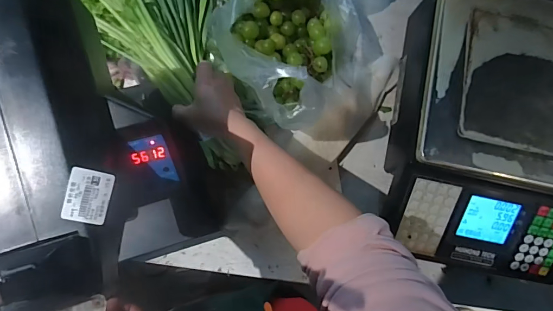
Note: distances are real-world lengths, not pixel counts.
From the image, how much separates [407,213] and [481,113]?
178 millimetres

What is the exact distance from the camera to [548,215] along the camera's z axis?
554 millimetres

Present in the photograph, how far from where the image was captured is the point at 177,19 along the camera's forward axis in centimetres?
59.2

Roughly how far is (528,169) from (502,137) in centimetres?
5.7

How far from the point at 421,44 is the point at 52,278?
0.567 meters

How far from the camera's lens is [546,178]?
521mm

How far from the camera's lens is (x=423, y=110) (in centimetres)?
53.4

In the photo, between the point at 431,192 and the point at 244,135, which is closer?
the point at 244,135

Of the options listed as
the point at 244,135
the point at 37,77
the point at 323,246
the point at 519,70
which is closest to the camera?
the point at 37,77

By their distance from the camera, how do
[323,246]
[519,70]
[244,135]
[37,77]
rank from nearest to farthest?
[37,77] → [323,246] → [244,135] → [519,70]

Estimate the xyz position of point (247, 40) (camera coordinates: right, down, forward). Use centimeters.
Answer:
(-4.6, -18.9, 63.4)

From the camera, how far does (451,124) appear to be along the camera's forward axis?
520 millimetres

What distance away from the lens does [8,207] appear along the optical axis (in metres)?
0.273

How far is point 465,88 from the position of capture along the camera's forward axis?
20.79 inches

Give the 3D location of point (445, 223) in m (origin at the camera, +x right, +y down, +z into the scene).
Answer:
(0.262, 0.106, 0.562)

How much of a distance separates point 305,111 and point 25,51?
0.280 m

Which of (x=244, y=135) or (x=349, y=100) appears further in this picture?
(x=349, y=100)

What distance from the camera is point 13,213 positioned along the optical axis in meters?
0.273

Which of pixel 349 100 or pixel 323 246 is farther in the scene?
pixel 349 100

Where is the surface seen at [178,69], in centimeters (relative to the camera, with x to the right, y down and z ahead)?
(-14.0, -12.3, 55.4)

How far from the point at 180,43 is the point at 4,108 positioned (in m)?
0.346

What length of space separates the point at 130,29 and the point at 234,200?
29.8 cm

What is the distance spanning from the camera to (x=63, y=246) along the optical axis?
25.9cm
